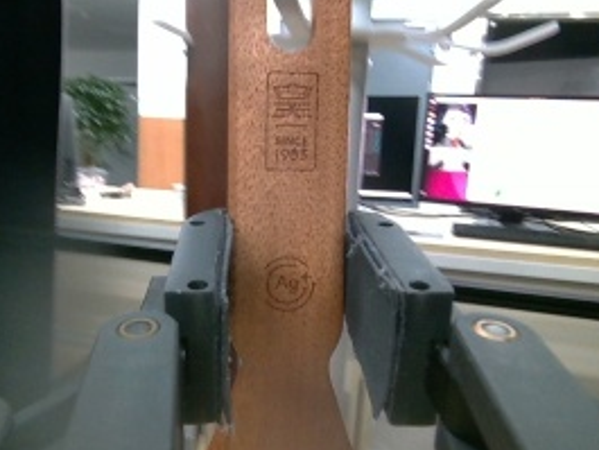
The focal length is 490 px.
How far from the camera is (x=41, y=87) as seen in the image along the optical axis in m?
1.183

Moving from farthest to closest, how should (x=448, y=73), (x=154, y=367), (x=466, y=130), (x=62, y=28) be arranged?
(x=448, y=73) > (x=466, y=130) > (x=62, y=28) > (x=154, y=367)

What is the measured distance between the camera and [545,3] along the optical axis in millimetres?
3813

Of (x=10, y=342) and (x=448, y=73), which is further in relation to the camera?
(x=448, y=73)

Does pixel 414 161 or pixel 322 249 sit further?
pixel 414 161

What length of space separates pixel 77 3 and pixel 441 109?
402.8 cm

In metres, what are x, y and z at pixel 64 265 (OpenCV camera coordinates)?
(-0.813, 0.141, 1.617)

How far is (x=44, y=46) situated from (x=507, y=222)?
57.84 inches

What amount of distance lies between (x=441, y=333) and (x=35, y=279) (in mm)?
1377

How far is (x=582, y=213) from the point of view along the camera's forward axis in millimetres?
1536

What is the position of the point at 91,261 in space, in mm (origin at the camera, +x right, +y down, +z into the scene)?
(-708, 124, 1603)

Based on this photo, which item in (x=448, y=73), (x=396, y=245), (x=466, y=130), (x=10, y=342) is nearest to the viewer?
(x=396, y=245)

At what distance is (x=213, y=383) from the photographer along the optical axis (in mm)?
75

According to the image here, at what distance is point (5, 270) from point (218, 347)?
1.414 m

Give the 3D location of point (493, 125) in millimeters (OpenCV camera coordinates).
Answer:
(574, -298, 1537)

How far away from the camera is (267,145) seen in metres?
0.093

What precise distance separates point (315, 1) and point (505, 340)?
67mm

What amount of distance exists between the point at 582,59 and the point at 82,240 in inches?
156.70

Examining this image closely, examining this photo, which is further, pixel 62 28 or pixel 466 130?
pixel 466 130

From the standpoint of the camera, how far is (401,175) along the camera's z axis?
1684mm

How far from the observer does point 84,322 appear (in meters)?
1.648

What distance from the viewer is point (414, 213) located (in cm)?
174.1

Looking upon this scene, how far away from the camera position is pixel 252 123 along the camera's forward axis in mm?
93
